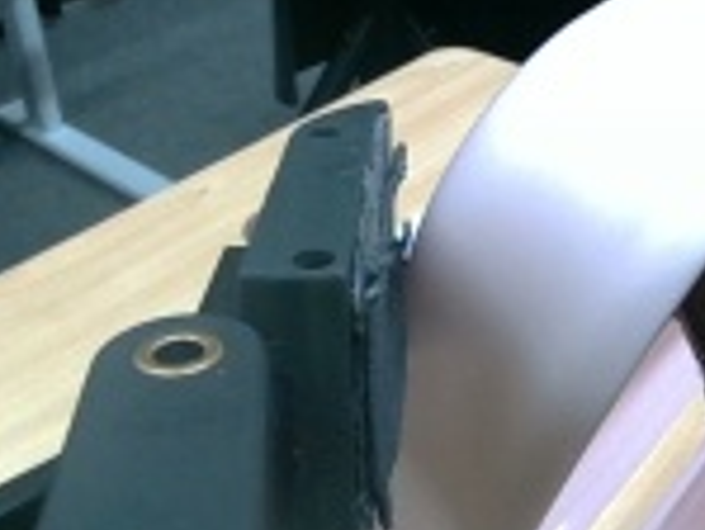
1. Is the distance from the camera to the surface at (54,153) smaller than the distance from the camera to the surface at (347,87)?
No
2. What's the camera depth reading for the surface at (40,40)? Give it in m.
The camera sees the surface at (40,40) at a depth of 1.84 m.
3. please estimate depth for the surface at (243,59)
Give it in m.
Relative to the camera, the surface at (243,59) sits at a depth of 2.23 m.
4. Which is at less depth: the surface at (16,172) or the surface at (678,276)?
When the surface at (16,172) and the surface at (678,276) are compared by distance to the camera, the closer is the surface at (678,276).
5. depth from camera for the surface at (30,26)
Give it in m.
The camera depth at the surface at (30,26) is 1.82 m.
